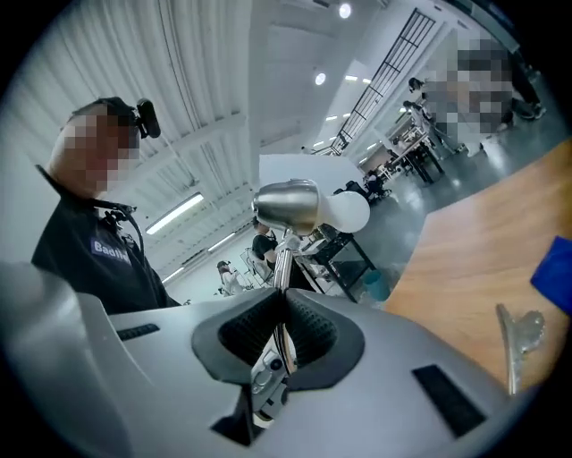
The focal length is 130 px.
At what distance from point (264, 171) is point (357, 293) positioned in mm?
3306

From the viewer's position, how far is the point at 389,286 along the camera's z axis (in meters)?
1.184

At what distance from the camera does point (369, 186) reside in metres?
3.920

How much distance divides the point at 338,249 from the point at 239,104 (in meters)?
2.214

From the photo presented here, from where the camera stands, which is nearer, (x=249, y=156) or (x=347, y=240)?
(x=347, y=240)

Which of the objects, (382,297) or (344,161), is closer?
(382,297)

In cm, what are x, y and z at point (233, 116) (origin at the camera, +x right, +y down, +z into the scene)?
(-71.1, -152.0, 150.2)

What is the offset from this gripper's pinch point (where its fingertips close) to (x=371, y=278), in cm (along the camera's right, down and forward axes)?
(95.9, 52.5, 117.8)

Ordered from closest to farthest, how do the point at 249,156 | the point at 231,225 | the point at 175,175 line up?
the point at 175,175 → the point at 249,156 → the point at 231,225

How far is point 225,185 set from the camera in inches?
112.42

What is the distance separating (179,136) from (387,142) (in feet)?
19.642

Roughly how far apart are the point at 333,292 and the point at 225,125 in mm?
3004

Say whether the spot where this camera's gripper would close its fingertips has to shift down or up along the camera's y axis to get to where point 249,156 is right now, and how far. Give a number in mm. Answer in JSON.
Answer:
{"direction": "up", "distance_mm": 1284}

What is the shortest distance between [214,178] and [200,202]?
709mm

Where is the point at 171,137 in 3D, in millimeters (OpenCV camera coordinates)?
(-1383, -1082, 1165)

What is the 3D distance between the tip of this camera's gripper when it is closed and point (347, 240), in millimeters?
1499

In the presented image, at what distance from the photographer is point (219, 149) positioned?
190.7 centimetres

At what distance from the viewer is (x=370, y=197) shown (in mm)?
3985

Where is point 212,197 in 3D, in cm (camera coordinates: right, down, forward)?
(-167.9, -67.0, 286.4)

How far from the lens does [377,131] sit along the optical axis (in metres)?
3.965

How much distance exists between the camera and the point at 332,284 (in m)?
2.317

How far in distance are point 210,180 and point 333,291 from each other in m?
3.049

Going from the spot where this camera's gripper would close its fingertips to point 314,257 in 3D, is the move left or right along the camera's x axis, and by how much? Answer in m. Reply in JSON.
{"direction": "right", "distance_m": 0.313}

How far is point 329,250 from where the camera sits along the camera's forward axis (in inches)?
53.48

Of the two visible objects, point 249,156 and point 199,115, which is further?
point 249,156

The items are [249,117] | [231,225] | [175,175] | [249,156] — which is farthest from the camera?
[231,225]

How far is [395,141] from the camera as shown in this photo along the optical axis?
3.544m
